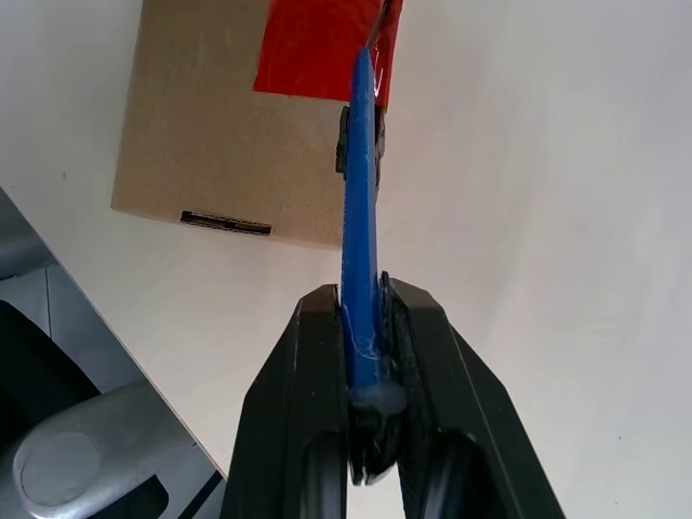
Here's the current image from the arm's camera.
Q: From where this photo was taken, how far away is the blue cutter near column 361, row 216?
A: 8.9 cm
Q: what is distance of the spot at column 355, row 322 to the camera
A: 7.6 cm
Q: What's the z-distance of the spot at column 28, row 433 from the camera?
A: 31.8 cm
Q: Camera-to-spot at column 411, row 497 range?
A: 6.6 cm
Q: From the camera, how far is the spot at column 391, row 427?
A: 6.5 cm
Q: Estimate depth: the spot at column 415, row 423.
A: 6.2 cm
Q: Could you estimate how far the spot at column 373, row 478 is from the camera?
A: 6.8 cm
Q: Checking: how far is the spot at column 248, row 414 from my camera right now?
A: 6.1 cm
